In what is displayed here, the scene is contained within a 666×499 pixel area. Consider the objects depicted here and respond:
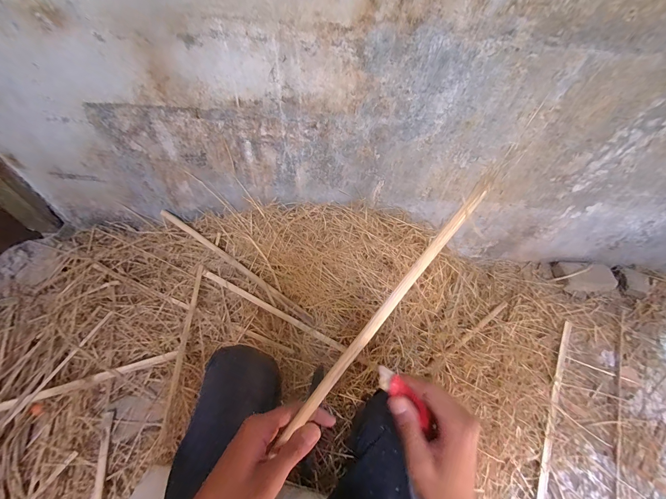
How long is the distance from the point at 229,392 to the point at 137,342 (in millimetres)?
600

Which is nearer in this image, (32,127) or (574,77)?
(574,77)

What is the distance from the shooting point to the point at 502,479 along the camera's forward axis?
2.475 feet

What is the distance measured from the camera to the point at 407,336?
34.82 inches

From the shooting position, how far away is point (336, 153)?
0.846 meters

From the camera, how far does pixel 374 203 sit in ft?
3.228

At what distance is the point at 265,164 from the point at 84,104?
1.560ft

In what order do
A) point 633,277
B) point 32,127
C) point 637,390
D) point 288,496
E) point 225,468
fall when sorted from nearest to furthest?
1. point 225,468
2. point 288,496
3. point 32,127
4. point 637,390
5. point 633,277

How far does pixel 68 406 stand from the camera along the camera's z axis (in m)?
0.787

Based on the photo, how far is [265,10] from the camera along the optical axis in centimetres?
58.1

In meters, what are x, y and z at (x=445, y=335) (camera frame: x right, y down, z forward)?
(0.357, 0.275, 0.906)

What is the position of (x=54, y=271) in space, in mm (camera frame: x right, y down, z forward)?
(-978, 78, 1002)

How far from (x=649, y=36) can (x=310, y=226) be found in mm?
898

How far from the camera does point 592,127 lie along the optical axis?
738 millimetres

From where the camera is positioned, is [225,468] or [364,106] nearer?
[225,468]

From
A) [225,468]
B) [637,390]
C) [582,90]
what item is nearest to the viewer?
[225,468]

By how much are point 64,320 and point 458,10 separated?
1301 mm

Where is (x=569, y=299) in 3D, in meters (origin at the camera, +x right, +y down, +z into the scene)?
(0.917, 0.192, 1.105)

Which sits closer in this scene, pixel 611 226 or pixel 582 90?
pixel 582 90

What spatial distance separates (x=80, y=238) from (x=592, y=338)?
193.0 cm

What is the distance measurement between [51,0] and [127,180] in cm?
49.2

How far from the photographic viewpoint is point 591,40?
592 millimetres

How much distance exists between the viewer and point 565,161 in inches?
32.26
